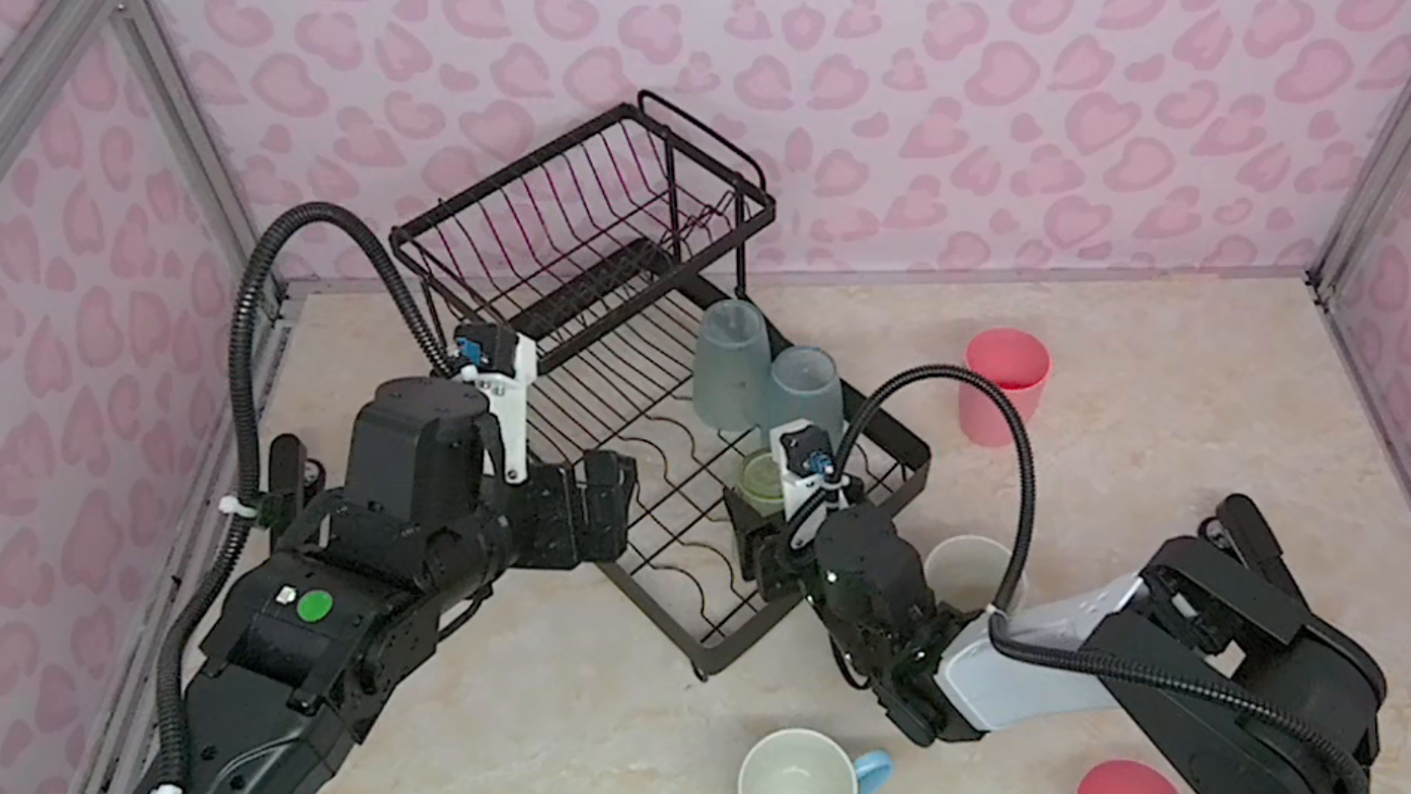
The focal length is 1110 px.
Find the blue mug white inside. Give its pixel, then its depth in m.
(800, 788), 0.876 m
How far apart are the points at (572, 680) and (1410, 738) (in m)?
0.688
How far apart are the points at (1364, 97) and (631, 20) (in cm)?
71.6
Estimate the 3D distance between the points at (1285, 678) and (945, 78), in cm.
69.0
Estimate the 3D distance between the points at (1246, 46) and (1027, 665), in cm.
70.3
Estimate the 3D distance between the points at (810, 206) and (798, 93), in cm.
14.1
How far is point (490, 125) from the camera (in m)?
1.110
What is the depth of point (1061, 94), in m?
1.089
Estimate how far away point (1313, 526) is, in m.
1.036
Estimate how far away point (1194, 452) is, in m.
1.087
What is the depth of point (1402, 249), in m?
1.160
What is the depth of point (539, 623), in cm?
97.1
